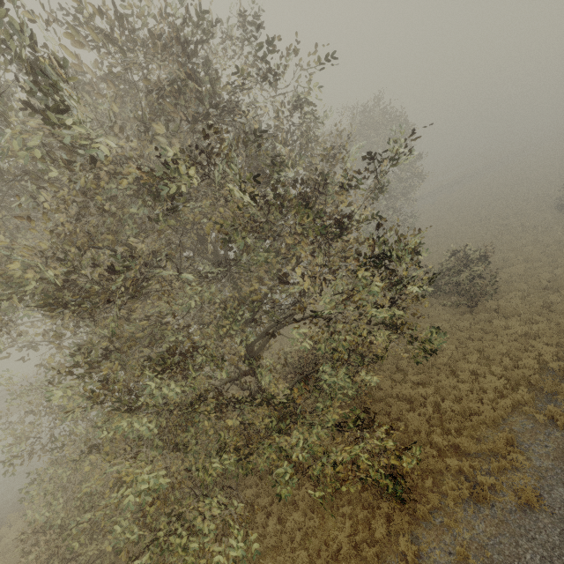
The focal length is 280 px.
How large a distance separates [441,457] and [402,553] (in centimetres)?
352

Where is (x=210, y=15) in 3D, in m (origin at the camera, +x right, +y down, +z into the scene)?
(-1.73, -6.40, 6.77)

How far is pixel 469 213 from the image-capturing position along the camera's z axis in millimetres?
31828

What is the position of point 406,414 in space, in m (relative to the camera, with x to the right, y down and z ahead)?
(5.35, 5.69, 12.10)

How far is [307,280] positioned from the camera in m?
6.61

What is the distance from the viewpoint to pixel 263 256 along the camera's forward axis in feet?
24.1

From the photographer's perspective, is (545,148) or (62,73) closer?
(62,73)

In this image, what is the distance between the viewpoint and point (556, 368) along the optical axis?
11.6m

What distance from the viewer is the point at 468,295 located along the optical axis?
18719 mm

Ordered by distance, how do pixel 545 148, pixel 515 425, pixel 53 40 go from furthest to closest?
pixel 545 148 → pixel 515 425 → pixel 53 40

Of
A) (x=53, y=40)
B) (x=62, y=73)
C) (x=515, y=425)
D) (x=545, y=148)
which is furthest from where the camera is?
(x=545, y=148)

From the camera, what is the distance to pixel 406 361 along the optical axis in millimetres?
14648

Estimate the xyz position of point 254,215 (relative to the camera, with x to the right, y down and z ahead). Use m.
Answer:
(-0.65, -1.56, 6.61)

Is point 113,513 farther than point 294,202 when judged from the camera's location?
Yes

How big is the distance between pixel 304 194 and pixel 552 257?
22.1 meters

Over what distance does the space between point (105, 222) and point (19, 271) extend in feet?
7.14

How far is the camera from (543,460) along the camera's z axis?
9266 mm

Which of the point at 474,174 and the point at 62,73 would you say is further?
the point at 474,174

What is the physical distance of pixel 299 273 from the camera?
6.40 meters

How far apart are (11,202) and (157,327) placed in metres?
4.58

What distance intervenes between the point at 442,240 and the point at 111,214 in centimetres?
2980
